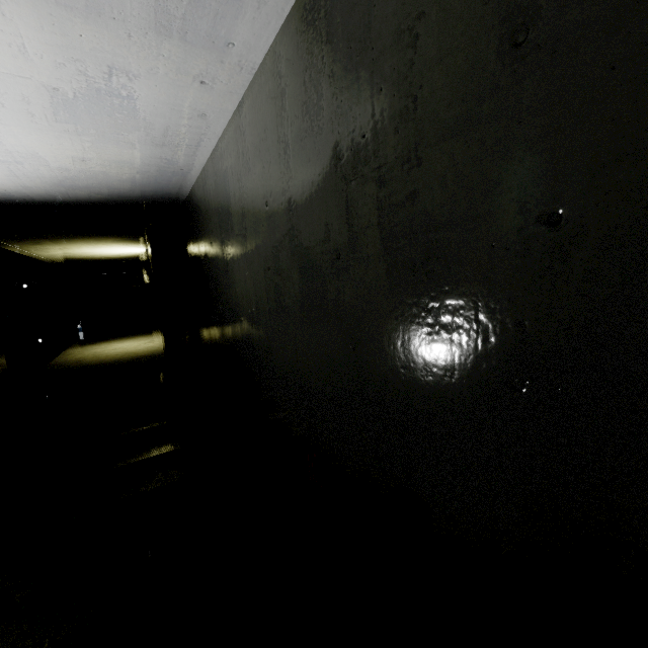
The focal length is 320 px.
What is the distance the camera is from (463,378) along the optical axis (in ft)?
3.82

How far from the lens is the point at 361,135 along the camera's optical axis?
4.76 feet

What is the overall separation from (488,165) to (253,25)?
6.16ft

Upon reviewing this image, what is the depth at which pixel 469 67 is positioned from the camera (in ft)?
3.25

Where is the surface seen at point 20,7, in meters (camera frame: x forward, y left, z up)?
(1.71, 1.60, 1.67)

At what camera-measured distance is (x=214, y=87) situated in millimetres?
2529

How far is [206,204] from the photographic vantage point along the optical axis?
14.0 feet

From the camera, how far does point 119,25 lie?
6.15 feet

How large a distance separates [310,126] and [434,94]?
0.90 meters

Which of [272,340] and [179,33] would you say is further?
[272,340]

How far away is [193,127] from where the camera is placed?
3.13 metres

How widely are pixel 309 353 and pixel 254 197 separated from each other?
143 centimetres

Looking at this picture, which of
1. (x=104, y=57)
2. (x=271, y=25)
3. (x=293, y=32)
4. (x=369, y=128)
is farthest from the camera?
(x=104, y=57)

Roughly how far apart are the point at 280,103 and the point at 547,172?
1.81 meters

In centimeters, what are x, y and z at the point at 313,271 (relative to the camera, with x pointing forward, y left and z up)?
(201, 7, 32)

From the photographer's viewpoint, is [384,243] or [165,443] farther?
[165,443]

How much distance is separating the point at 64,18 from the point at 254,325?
2.33m

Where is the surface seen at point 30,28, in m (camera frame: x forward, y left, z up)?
(1.85, 1.67, 1.68)

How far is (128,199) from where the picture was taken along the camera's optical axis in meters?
5.41

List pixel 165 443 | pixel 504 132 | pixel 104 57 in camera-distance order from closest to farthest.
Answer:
pixel 504 132, pixel 104 57, pixel 165 443

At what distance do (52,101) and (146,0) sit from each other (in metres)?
1.45

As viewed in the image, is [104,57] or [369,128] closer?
[369,128]

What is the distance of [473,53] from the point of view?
974mm
